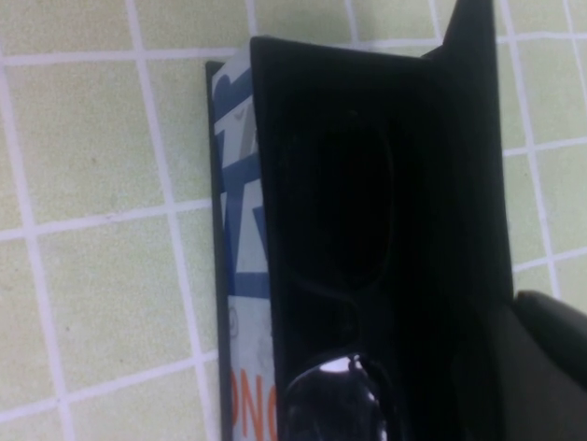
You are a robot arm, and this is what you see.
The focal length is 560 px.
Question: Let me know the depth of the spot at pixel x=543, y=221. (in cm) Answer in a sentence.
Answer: The spot at pixel x=543, y=221 has a depth from the camera of 24.4cm.

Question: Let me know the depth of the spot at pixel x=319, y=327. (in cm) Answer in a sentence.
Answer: The spot at pixel x=319, y=327 has a depth from the camera of 18.7cm.

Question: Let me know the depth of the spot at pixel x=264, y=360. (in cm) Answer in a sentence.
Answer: The spot at pixel x=264, y=360 has a depth from the camera of 15.7cm.

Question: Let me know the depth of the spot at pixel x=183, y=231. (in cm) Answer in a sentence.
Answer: The spot at pixel x=183, y=231 has a depth from the camera of 18.2cm.

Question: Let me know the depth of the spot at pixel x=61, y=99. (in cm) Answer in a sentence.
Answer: The spot at pixel x=61, y=99 has a depth from the camera of 16.9cm.

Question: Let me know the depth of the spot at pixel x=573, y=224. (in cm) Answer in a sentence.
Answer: The spot at pixel x=573, y=224 has a depth from the camera of 25.2cm.

